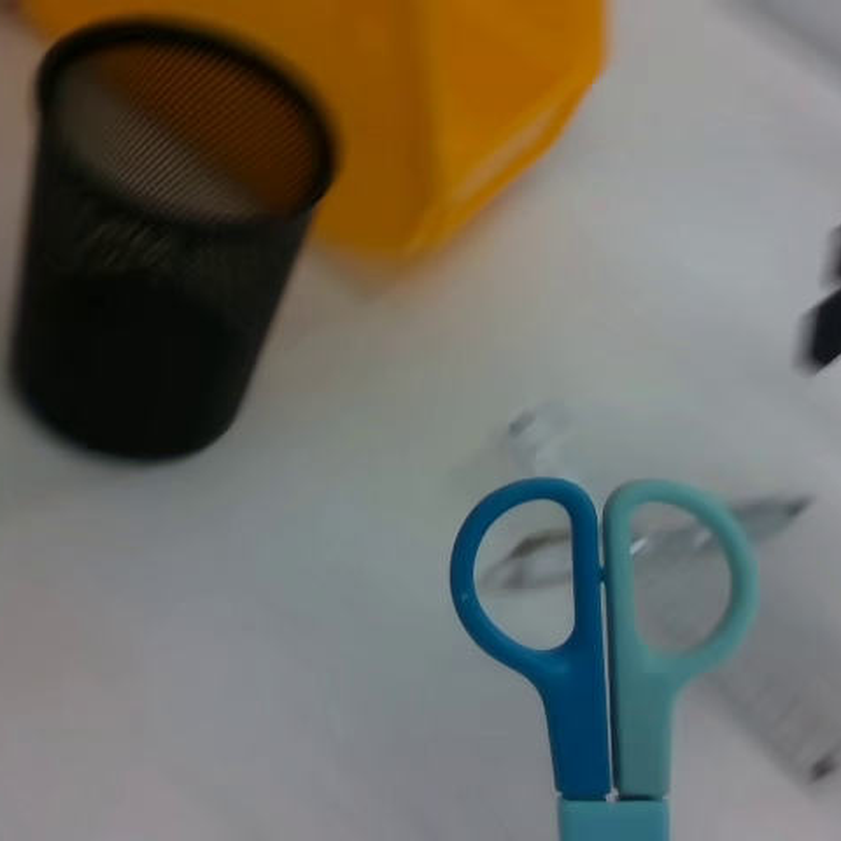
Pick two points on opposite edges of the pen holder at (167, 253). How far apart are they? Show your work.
Actual size ≈ 7.5 cm
Opposite edges: (27, 230), (296, 255)
Apparent size = sqrt((296 - 27)^2 + (255 - 230)^2) = 270 px
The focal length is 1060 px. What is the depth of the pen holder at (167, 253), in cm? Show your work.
Distance = focal length * actual size / apparent size = 1060 * 7.5 / 270 = 29.4 cm
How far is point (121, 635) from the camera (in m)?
0.307
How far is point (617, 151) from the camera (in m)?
0.561
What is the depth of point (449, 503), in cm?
37.8
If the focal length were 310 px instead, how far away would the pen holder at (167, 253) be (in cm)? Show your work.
Distance = focal length * actual size / apparent size = 310 * 7.5 / 270 = 8.6 cm
